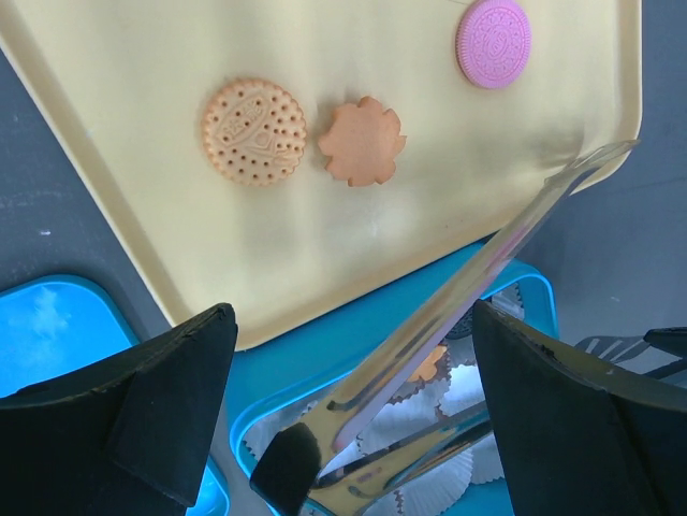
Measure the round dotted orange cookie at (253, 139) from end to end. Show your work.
Real span ~ 4.7 cm
Endpoints: (253, 80), (253, 185)
Span in the image = 185 - 80 = 105 px
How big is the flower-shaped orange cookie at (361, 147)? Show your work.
Real span ~ 3.9 cm
Endpoints: (344, 179), (382, 108)
Span in the image = sqrt((382 - 344)**2 + (179 - 108)**2) = 81 px
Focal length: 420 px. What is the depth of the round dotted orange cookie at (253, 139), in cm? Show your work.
Distance = focal length * real span / span in the image = 420 * 4.7 / 105 = 18.8 cm
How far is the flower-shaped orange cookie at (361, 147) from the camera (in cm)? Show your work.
Distance = focal length * real span / span in the image = 420 * 3.9 / 81 = 20.2 cm
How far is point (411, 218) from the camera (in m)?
0.245
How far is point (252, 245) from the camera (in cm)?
21.9
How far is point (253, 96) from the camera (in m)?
0.187
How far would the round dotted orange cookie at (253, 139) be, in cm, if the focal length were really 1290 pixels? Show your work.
Distance = focal length * real span / span in the image = 1290 * 4.7 / 105 = 57.7 cm
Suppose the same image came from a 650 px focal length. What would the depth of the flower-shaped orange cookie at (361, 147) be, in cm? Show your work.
Distance = focal length * real span / span in the image = 650 * 3.9 / 81 = 31.3 cm
